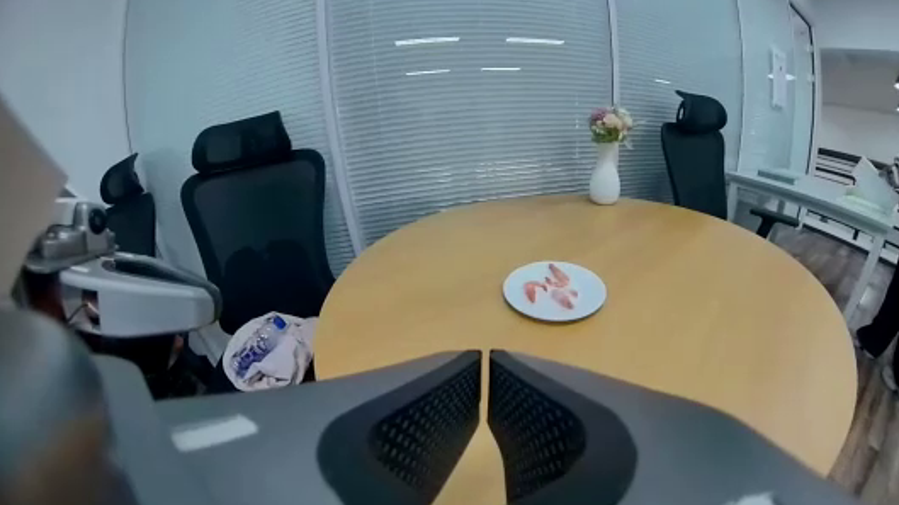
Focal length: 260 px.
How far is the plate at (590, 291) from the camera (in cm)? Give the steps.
Actual span ≈ 15.2 cm
Opposite edges: (503, 291), (605, 291)
Span in pixels = 605 - 503 = 102 px
Depth = focal length * actual span / span in pixels = 260 * 15.2 / 102 = 38.7 cm
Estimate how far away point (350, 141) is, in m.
0.836
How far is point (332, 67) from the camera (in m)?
0.737
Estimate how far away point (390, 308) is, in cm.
36.7
